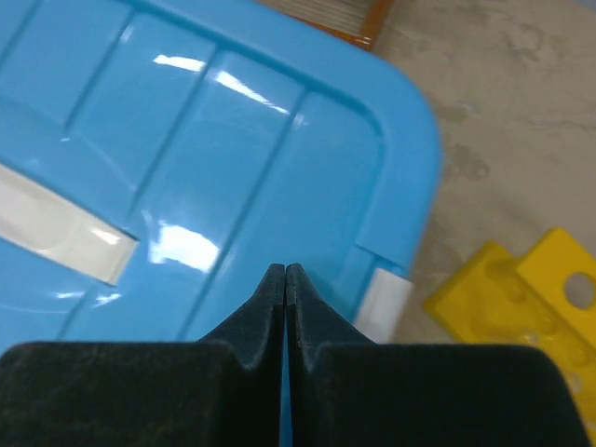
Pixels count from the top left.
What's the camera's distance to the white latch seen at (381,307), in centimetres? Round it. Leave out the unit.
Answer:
14
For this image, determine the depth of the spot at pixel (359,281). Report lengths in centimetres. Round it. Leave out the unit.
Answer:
14
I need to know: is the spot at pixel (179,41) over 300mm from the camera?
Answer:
No
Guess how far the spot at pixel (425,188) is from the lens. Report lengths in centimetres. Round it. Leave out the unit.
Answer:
15
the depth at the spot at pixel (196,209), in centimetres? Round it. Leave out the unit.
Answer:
15
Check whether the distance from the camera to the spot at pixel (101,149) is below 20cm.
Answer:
Yes
